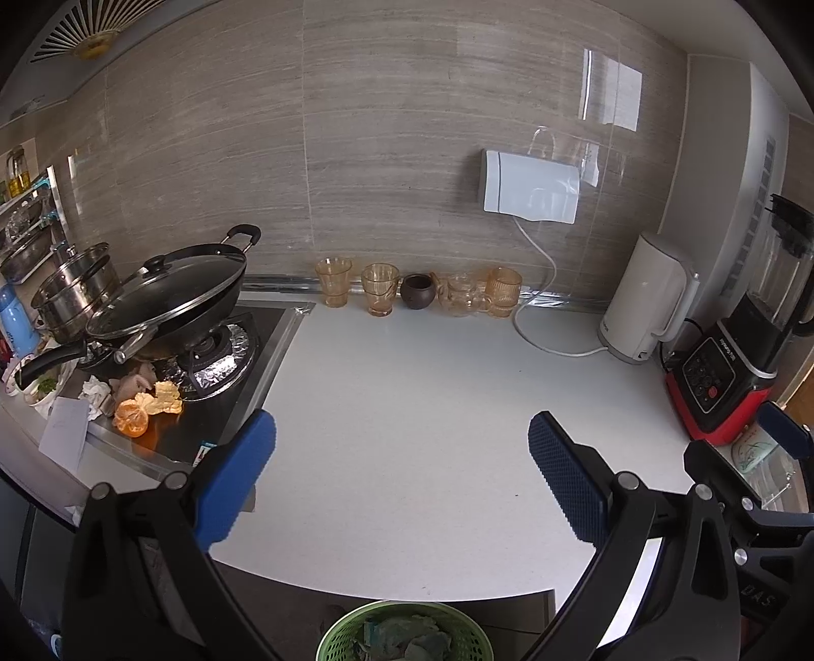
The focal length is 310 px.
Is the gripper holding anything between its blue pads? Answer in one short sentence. No, the gripper is open and holding nothing.
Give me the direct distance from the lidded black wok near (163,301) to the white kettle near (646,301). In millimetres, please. 818 mm
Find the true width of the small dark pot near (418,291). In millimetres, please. 74 mm
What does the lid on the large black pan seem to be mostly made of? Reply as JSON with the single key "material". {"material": "glass"}
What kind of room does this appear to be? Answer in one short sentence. It appears to be a kitchen.
